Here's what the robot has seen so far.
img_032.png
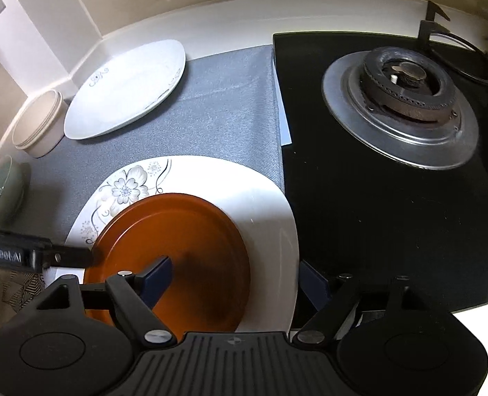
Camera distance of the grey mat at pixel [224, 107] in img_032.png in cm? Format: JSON {"value_cm": 27.1}
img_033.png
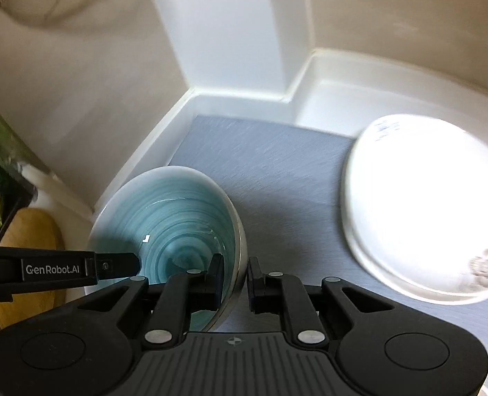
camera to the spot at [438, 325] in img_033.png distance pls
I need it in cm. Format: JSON {"value_cm": 5.1}
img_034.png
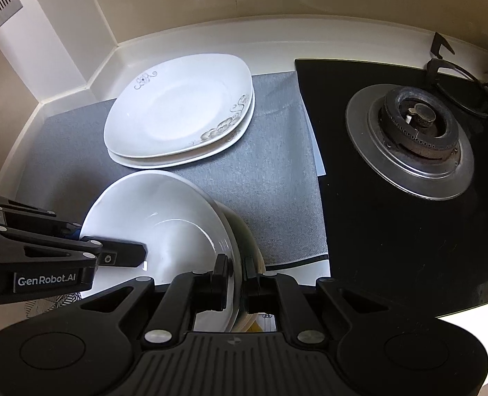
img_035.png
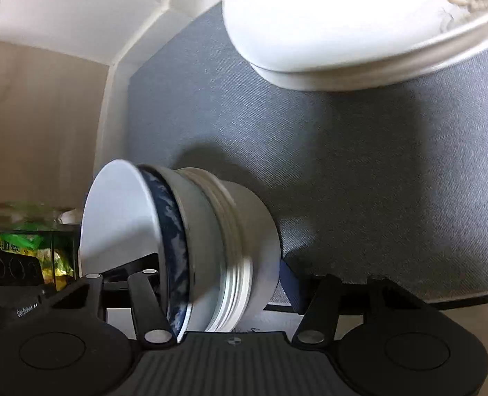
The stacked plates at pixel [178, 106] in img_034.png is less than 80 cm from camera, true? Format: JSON {"value": true}
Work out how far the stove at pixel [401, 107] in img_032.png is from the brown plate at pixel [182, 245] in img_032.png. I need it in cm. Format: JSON {"value_cm": 22.6}
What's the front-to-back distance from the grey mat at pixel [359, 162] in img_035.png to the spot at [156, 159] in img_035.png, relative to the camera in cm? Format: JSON {"value_cm": 14.0}
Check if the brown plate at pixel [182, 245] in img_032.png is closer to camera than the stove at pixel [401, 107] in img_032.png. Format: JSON {"value": true}
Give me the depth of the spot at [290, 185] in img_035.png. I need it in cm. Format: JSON {"value_cm": 15.9}
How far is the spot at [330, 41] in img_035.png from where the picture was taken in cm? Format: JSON {"value_cm": 11.7}
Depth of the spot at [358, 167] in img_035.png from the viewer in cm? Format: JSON {"value_cm": 13.0}
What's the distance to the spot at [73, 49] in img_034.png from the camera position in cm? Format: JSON {"value_cm": 30.6}
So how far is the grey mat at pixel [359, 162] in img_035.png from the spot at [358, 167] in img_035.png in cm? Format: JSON {"value_cm": 0.3}
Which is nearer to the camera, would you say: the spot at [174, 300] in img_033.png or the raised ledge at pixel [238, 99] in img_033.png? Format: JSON {"value": "spot at [174, 300] in img_033.png"}
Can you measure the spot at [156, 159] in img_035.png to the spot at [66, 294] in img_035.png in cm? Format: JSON {"value_cm": 21.9}
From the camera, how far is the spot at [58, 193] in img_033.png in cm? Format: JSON {"value_cm": 28.0}
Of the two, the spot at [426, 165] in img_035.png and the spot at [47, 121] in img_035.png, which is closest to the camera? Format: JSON {"value": "spot at [426, 165] in img_035.png"}
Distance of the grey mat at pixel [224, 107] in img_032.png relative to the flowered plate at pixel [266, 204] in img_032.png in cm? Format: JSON {"value_cm": 16.1}
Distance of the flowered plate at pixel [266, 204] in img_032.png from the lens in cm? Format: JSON {"value_cm": 15.3}
